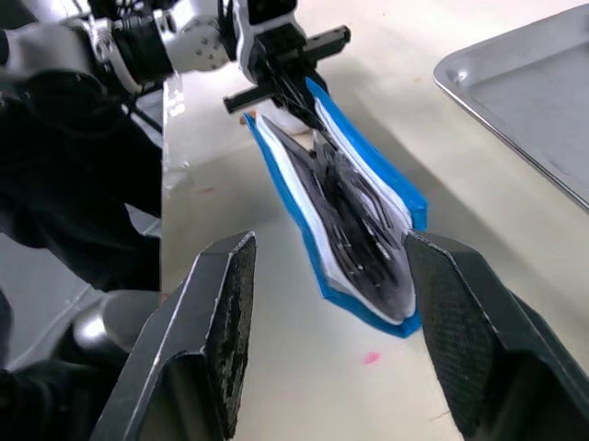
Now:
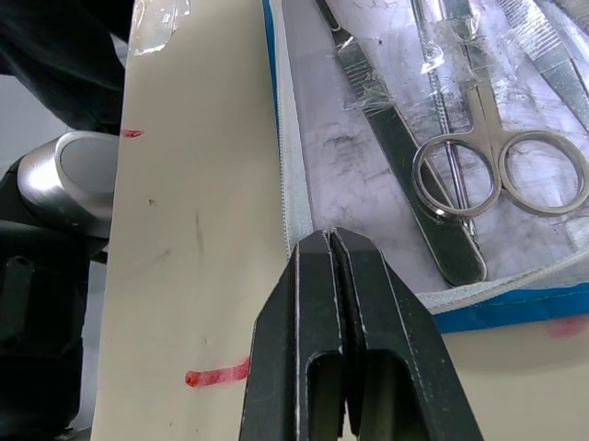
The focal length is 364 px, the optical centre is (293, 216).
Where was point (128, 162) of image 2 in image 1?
hidden
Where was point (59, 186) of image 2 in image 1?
[104, 333]
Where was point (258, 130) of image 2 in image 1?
hidden
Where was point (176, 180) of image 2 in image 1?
hidden
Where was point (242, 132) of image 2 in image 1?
hidden
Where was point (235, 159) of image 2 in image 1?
hidden
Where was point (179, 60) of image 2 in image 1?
[190, 249]
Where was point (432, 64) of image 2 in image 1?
hidden
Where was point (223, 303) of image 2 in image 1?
hidden
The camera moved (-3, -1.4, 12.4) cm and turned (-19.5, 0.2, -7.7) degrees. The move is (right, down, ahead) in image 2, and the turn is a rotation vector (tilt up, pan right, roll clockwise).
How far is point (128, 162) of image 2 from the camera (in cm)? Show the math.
In image 1: hidden, so can't triangulate
Depth ≈ 14.5 cm
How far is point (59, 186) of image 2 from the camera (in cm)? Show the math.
In image 1: (104, 333)
Lens distortion: small
Corrected for the turn = (104, 333) rotated by (19.5, -0.2, 7.7) degrees = (104, 181)
Parallax in x = 104 - 59 = 45 px
Pixels from centre = 104 - 293 = -189 px
Depth = (focal length * move right - pixels from centre * move ahead) / parallax = (364 * (-3) - (-189) * 12.4) / 45 = (-1092 - (-2343.6)) / 45 = 1251.6 / 45 = 27.8 cm
